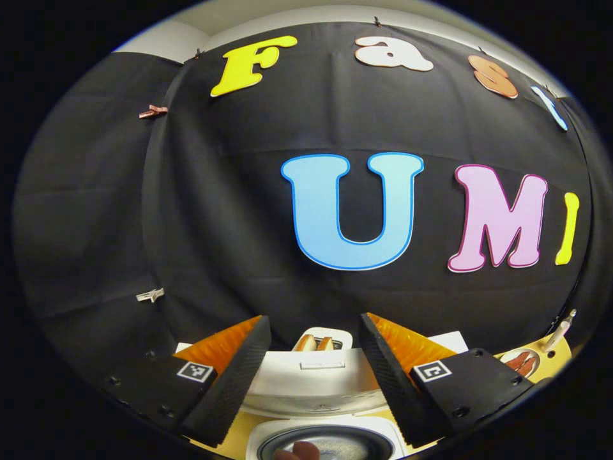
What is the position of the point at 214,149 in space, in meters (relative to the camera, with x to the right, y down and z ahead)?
(-0.258, -0.257, 0.488)

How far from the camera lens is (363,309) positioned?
0.46 metres

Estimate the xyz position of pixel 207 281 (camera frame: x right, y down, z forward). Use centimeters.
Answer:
(-29.1, 17.0, 53.3)

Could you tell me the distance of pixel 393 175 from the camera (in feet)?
1.31

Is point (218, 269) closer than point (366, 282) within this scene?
No

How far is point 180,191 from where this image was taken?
51.7 centimetres

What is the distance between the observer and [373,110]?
0.39m

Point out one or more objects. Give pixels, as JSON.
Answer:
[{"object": "pot", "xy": [342, 442]}]

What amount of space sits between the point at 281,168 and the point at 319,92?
0.25 meters

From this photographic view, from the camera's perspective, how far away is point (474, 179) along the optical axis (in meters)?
0.34

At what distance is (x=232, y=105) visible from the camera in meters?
0.46

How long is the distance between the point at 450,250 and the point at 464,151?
276 millimetres

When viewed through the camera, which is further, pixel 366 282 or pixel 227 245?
pixel 227 245

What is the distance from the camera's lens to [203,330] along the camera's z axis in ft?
1.82

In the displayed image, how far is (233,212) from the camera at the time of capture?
0.49 metres

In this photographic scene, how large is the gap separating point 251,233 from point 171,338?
581mm

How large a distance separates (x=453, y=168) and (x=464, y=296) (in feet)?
1.20
